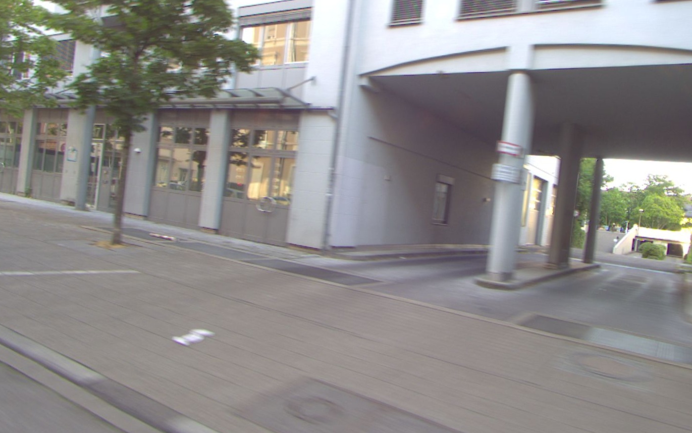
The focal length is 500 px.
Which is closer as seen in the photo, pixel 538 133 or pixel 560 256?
pixel 560 256

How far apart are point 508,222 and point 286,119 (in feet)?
20.9

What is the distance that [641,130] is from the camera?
13565mm

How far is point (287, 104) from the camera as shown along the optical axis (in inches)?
500

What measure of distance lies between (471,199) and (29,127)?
17777 millimetres

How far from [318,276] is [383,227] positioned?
206 inches

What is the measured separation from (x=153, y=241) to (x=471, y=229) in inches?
475

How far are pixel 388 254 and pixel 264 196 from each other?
144 inches

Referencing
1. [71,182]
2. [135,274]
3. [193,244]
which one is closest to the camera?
[135,274]

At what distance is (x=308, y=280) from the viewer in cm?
835

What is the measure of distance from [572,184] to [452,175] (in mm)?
4144

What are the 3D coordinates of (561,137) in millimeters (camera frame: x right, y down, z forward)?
(7215, -2552, 16144)

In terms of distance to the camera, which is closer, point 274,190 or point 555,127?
point 274,190

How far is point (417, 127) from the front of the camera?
1477 centimetres

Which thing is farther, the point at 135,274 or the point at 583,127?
the point at 583,127

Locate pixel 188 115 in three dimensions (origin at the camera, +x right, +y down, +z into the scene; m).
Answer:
(-4.72, -2.93, 15.51)

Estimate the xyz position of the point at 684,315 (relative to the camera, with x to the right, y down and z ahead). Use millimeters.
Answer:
(6392, 1787, 8918)

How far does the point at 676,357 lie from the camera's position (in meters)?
5.67

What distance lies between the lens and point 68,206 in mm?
18799

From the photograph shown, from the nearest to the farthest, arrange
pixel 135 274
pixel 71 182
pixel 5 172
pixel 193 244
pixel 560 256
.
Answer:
pixel 135 274 → pixel 193 244 → pixel 560 256 → pixel 71 182 → pixel 5 172

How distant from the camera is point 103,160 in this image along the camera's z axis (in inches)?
713

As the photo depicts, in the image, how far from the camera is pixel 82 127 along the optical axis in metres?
18.7

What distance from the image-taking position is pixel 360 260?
12051 mm
